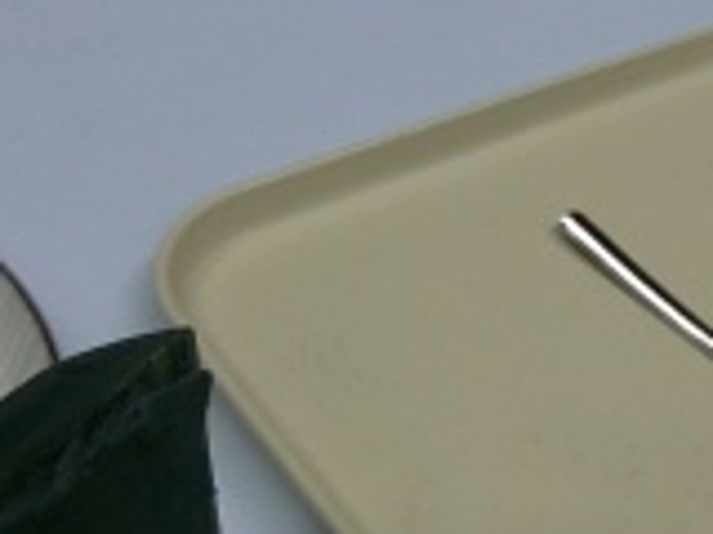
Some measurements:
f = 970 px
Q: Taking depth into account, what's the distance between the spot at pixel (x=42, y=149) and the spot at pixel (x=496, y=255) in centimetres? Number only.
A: 12.8
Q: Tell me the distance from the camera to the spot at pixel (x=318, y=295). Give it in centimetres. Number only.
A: 25.0
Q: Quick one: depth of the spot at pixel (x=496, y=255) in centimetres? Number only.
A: 26.2
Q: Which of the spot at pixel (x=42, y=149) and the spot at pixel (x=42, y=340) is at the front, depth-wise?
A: spot at pixel (x=42, y=340)
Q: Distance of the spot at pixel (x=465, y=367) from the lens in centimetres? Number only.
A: 23.2
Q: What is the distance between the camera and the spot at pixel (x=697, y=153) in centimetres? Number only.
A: 30.0
